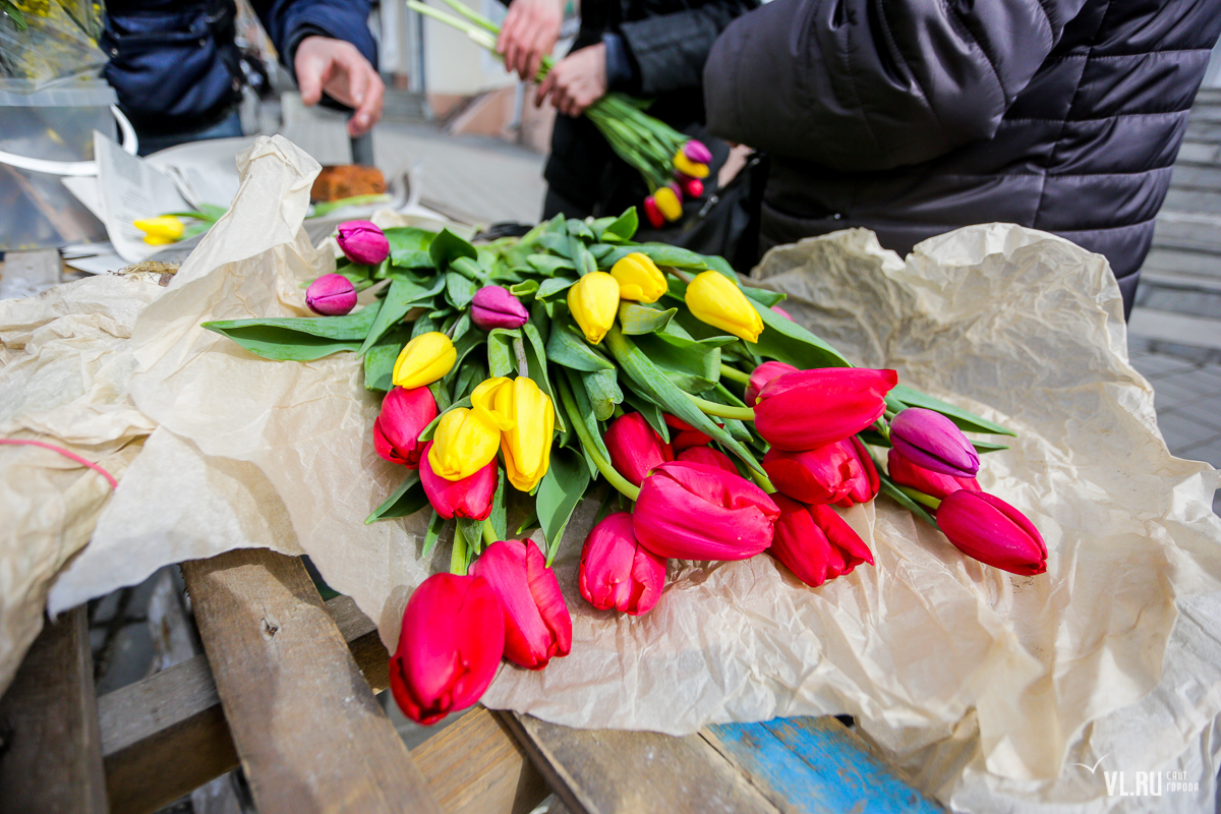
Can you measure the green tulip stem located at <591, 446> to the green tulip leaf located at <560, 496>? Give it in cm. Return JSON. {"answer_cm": 2.9}
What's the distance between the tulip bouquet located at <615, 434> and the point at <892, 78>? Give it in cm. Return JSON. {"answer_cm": 31.8}
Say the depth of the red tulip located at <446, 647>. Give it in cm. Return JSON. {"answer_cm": 24.1}
